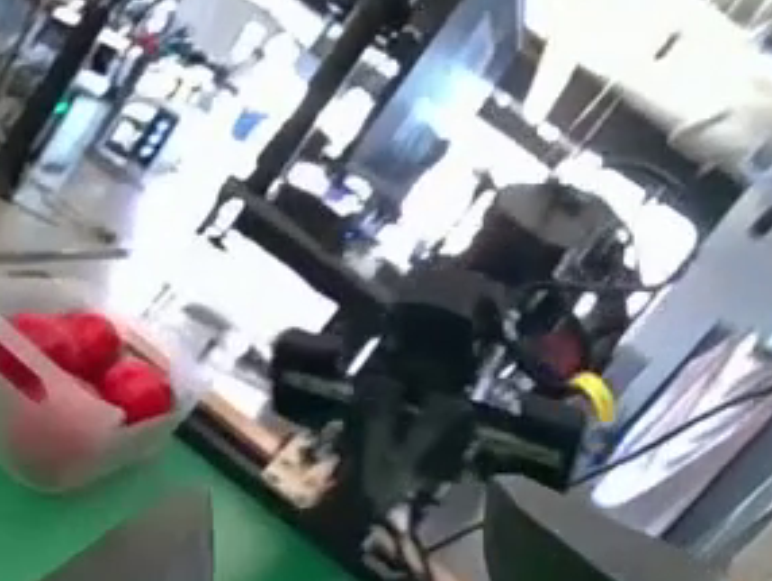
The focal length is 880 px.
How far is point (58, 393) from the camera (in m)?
0.542
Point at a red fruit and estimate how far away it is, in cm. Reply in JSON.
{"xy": [133, 382], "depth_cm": 65.2}
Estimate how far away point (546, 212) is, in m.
0.522
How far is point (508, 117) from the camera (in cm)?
471.7
